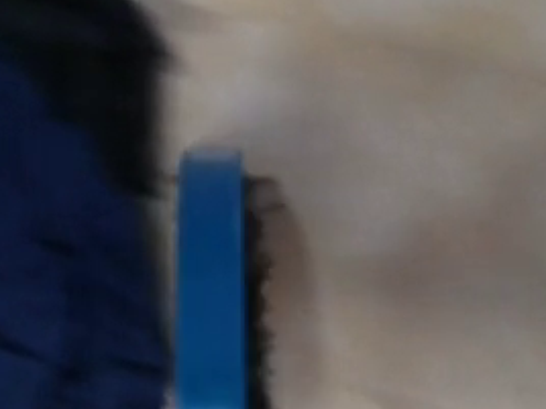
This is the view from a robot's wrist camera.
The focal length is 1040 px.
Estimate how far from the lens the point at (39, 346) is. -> About 0.190 m.
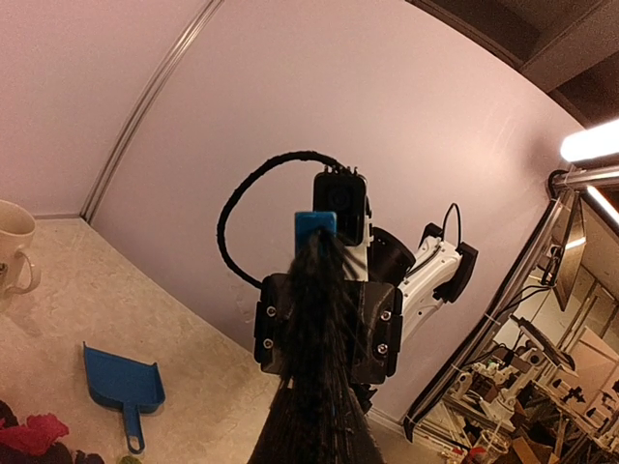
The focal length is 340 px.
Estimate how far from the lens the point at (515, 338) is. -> About 0.738 m.
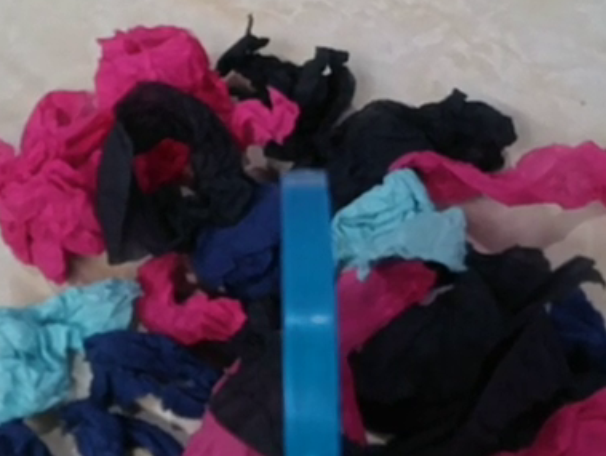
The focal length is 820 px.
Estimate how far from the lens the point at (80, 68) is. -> About 0.342 m.
